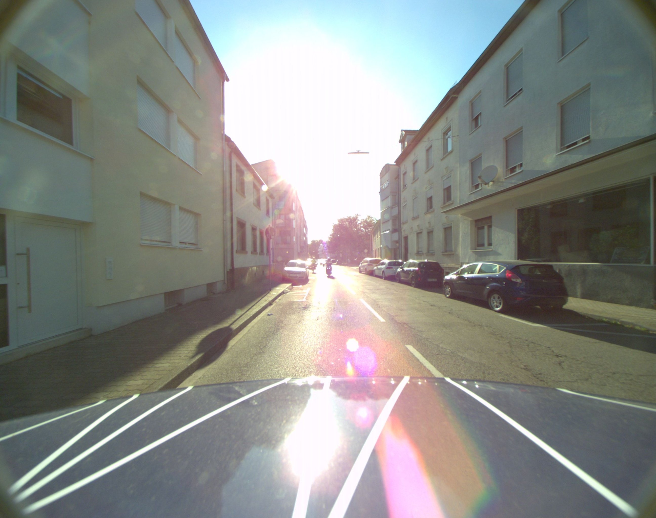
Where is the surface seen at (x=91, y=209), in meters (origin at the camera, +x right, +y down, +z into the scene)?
(-4.55, -0.99, 4.40)

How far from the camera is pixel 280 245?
3709 centimetres

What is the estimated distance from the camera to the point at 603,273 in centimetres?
694

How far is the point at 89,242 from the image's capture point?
14.4 ft

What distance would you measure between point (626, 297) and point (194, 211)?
13223 millimetres

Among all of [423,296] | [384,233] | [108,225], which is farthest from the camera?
[384,233]

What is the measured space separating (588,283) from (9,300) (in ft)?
43.9

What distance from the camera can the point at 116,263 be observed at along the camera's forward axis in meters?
4.93

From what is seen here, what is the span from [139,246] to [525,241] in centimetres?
1337

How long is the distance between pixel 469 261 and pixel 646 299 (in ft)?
23.2

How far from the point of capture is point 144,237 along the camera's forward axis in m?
5.86

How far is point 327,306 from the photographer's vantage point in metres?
8.75

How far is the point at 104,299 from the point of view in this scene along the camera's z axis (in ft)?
15.2

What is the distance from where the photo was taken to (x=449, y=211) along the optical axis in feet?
49.2

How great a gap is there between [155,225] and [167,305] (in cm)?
244

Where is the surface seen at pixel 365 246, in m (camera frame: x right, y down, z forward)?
(9.82, -4.17, 63.39)

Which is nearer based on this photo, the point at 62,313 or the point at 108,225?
the point at 62,313

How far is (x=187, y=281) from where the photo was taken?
7549 millimetres

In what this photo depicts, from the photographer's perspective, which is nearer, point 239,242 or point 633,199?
point 633,199

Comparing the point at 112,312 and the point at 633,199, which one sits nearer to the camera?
the point at 112,312

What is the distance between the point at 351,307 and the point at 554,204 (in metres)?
8.12

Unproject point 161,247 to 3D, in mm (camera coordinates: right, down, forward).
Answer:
(-4774, -389, 6565)

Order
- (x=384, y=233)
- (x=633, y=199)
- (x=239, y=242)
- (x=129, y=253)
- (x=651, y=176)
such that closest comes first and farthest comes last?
1. (x=129, y=253)
2. (x=651, y=176)
3. (x=633, y=199)
4. (x=239, y=242)
5. (x=384, y=233)
